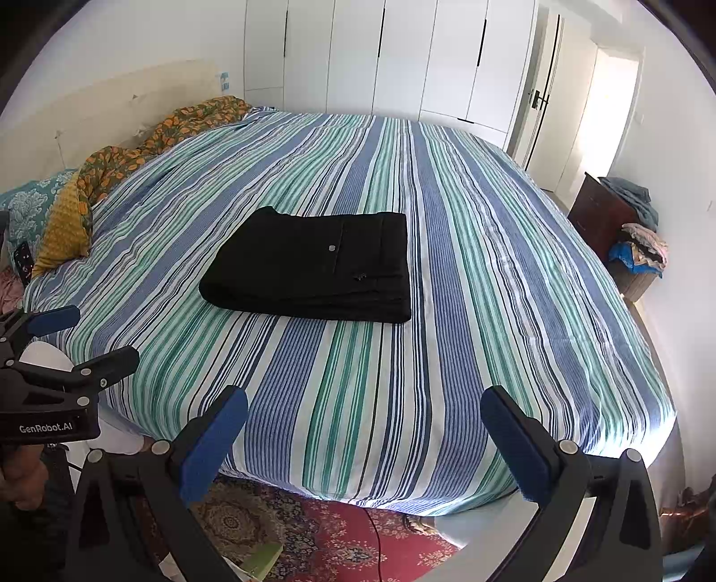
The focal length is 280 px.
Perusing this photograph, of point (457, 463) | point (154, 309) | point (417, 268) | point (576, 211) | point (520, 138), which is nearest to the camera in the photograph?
point (457, 463)

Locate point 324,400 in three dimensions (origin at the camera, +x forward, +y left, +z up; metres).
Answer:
(0.276, 0.039, -0.096)

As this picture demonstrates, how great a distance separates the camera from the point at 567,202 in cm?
247.5

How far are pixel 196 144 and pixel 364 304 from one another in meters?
1.010

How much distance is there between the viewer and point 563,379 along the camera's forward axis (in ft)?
1.022

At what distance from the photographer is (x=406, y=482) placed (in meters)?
0.249

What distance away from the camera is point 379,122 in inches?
50.19

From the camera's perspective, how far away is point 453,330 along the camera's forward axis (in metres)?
0.368

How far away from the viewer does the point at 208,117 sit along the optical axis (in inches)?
37.93

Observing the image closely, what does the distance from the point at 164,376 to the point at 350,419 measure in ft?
0.755

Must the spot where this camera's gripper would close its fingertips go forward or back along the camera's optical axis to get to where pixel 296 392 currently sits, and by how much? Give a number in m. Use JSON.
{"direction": "forward", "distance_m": 0.148}

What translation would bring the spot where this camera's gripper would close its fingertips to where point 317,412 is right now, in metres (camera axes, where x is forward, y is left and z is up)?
(0.136, 0.047, -0.071)

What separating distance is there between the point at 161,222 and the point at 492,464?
781 millimetres

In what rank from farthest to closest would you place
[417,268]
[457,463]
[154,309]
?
[417,268]
[154,309]
[457,463]

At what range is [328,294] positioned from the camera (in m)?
0.342

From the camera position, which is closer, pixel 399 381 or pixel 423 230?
pixel 399 381

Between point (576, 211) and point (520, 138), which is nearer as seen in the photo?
point (576, 211)

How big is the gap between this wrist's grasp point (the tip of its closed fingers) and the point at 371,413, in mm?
159

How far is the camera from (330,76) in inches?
66.18

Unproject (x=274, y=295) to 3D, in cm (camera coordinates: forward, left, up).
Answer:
(33.7, 11.1, 1.6)

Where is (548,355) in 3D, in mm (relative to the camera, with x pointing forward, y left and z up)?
(350, -287, -73)

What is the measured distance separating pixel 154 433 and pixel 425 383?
0.369 metres

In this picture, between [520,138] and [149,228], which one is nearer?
[149,228]

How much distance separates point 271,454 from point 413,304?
26.9cm

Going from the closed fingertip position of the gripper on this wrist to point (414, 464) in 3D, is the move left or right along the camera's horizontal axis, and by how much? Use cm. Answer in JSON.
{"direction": "right", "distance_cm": 5.3}

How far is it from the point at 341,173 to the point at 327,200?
0.610 ft

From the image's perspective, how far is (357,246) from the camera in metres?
0.404
